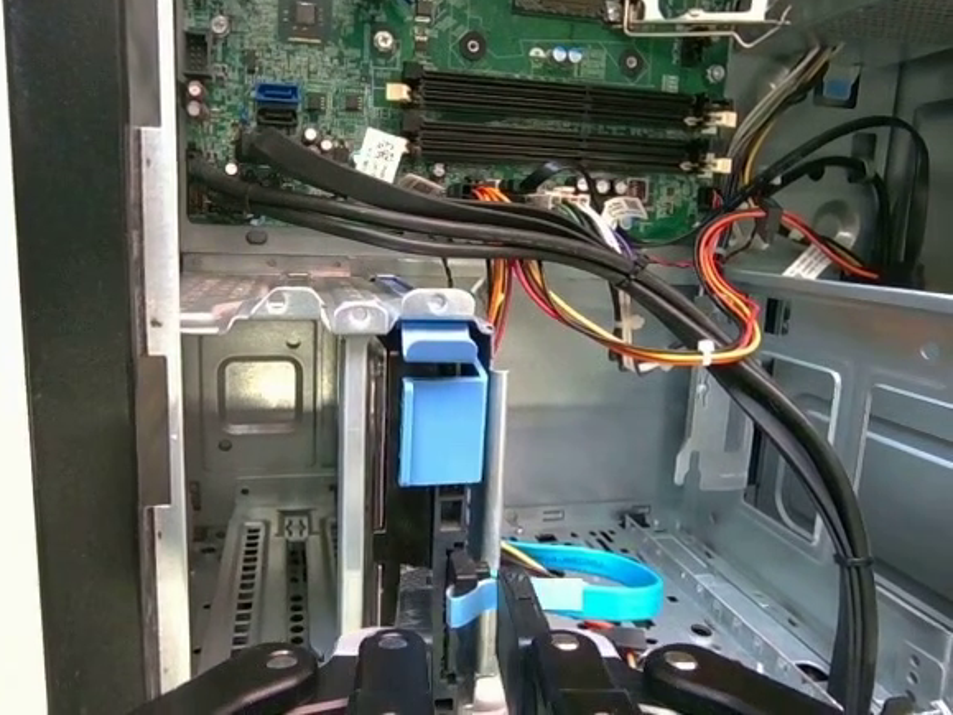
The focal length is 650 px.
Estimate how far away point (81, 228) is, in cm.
11.8
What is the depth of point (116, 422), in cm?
12.5
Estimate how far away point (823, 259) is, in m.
0.287
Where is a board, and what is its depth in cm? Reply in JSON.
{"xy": [237, 7], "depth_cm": 26.0}
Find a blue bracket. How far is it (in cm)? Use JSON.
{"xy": [443, 409], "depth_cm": 15.6}
